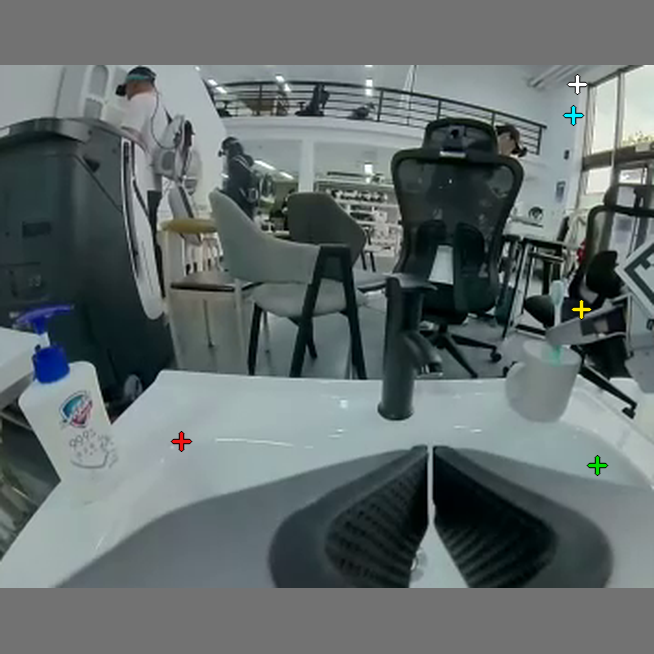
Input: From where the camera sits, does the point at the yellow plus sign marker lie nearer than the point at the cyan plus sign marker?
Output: Yes
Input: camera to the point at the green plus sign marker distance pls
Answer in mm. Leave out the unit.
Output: 198
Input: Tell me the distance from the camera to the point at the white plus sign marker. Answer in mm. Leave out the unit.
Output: 2689
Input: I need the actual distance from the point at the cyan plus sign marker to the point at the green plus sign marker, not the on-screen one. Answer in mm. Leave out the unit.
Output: 6498
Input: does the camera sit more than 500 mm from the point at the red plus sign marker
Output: No
